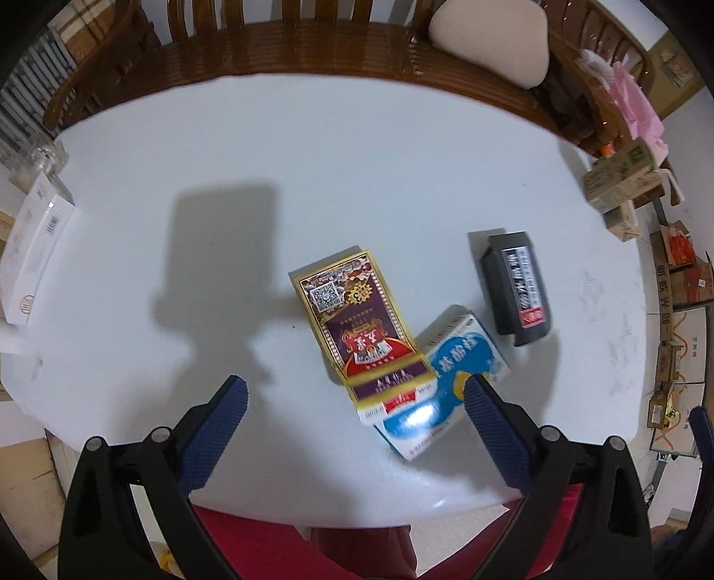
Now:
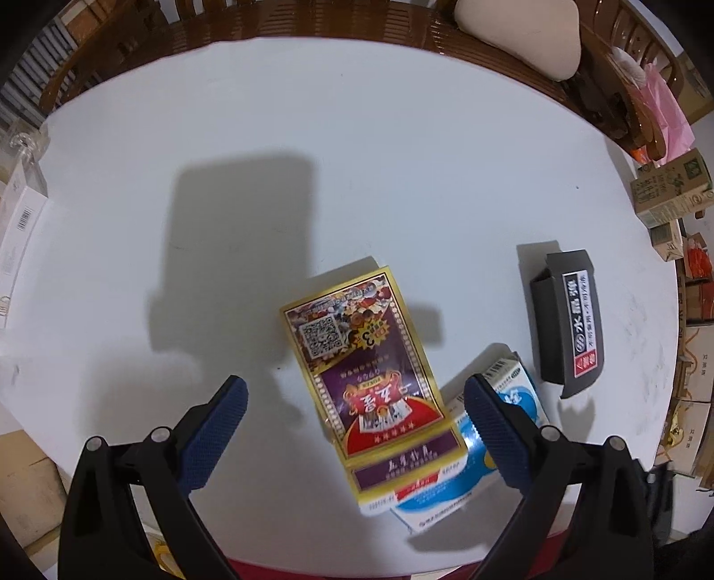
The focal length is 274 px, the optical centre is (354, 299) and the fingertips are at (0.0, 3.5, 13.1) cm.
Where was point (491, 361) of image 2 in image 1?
[452, 316]
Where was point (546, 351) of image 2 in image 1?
[497, 310]
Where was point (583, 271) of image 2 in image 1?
[522, 247]
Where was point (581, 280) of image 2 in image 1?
[521, 254]
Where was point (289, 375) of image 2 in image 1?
[300, 330]
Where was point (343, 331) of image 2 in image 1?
[340, 292]
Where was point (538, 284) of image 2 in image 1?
[485, 259]
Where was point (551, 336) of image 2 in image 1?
[499, 297]
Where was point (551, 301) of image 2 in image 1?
[495, 271]
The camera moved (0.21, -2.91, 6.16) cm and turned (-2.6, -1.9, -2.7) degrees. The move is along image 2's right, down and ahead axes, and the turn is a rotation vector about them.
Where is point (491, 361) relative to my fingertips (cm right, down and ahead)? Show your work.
Same point in image 1: (452, 316)
Lens distortion: too large to triangulate
Depth: about 15.4 cm
Right of the camera: about 8.6 cm
Down from the camera: about 3.8 cm
From the fingertips = (right, down, depth) - fingertips = (8.6, 3.8, 15.4) - (0.0, 3.5, 13.1) = (8.6, 0.3, 2.3) cm
Is that point where the fingertips would close? no
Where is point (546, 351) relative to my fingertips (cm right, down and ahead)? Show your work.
Same point in image 1: (497, 310)
Lens distortion: too large to triangulate
Depth: about 14.9 cm
Right of the camera: about 12.9 cm
Down from the camera: about 3.5 cm
From the fingertips = (right, down, depth) - fingertips = (12.9, 3.5, 14.9) - (0.0, 3.5, 13.1) = (12.9, 0.0, 1.8) cm
Is that point where the fingertips would close? no
